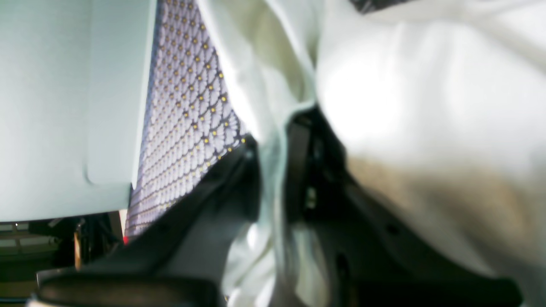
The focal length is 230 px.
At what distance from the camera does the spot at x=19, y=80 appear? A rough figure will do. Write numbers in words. forty-seven centimetres
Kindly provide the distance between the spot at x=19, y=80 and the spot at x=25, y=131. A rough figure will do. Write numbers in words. thirteen centimetres
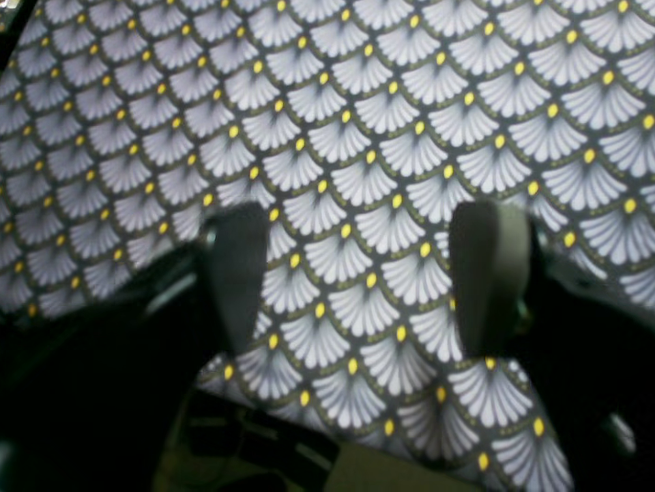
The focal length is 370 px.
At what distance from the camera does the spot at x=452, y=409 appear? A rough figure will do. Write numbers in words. fifteen centimetres
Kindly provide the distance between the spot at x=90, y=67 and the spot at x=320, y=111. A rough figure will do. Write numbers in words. sixteen centimetres
